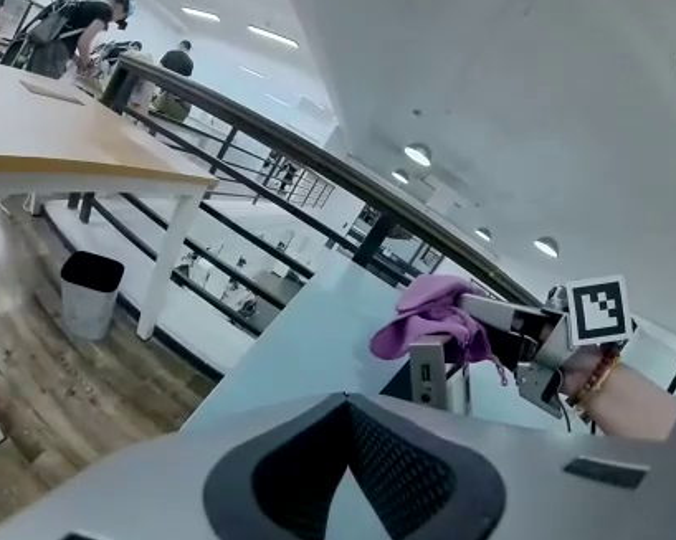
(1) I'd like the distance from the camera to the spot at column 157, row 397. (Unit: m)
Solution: 0.767
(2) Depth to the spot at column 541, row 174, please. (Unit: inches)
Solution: 134.6
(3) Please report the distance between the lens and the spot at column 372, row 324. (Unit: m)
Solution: 0.428
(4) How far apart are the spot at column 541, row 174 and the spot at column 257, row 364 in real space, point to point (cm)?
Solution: 512.2
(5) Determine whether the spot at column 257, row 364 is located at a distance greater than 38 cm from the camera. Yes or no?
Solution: no
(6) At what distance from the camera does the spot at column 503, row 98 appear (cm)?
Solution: 256.2
